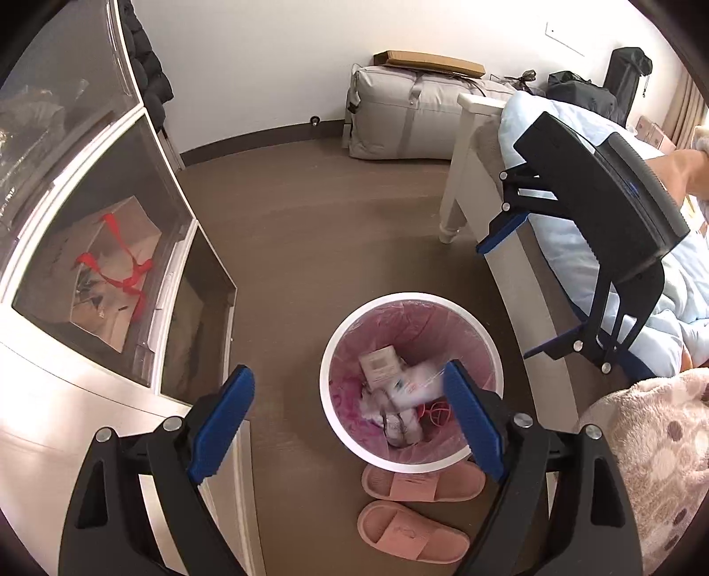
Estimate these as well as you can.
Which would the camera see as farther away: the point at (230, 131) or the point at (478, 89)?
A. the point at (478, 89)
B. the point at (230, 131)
B
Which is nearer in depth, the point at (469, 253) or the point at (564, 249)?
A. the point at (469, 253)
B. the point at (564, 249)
B
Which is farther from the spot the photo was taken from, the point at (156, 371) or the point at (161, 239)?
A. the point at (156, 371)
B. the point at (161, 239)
B
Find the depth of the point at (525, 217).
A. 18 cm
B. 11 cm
A
